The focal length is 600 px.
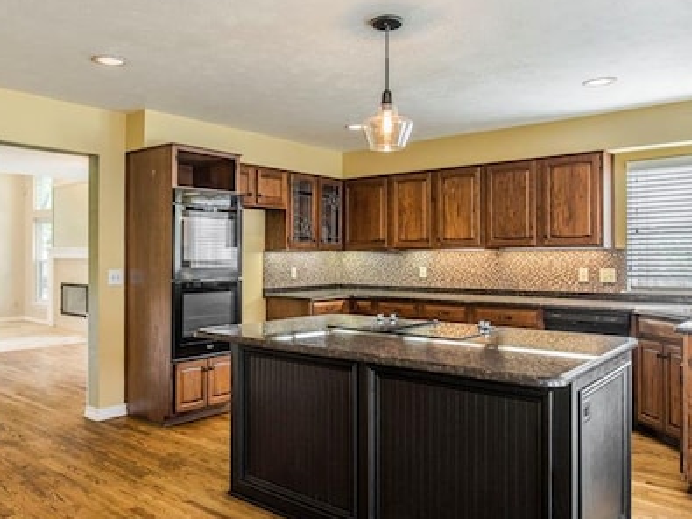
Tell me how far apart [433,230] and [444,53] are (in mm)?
2706

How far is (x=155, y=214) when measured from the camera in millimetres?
4592

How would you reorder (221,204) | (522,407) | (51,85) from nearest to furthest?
1. (522,407)
2. (51,85)
3. (221,204)

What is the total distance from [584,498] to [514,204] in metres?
3.61

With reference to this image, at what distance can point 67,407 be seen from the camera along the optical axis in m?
5.00

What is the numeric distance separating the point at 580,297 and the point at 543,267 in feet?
1.37

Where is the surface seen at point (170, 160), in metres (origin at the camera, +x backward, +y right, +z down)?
(-4.49, -1.36, -0.76)

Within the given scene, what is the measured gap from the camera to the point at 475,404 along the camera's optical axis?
239 cm

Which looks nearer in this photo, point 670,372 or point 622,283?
point 670,372

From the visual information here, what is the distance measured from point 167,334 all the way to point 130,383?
684 millimetres

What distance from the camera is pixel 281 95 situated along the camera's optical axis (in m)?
4.37

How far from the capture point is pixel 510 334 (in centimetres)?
310

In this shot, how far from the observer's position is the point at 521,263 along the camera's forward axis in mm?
5892

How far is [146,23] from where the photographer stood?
116 inches

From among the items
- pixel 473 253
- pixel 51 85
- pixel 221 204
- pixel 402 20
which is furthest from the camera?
pixel 473 253

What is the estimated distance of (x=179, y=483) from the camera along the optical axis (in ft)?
11.2

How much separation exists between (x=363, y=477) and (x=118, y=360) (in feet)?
9.41

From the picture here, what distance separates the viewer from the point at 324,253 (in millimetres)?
6868

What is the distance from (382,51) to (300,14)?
28.8 inches

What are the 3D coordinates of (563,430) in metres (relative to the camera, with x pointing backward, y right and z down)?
(-2.21, 0.76, 0.60)

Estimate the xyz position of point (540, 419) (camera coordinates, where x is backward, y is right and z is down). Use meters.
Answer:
(-2.25, 0.69, 0.58)

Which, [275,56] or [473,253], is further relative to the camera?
[473,253]

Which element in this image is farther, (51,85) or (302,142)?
(302,142)
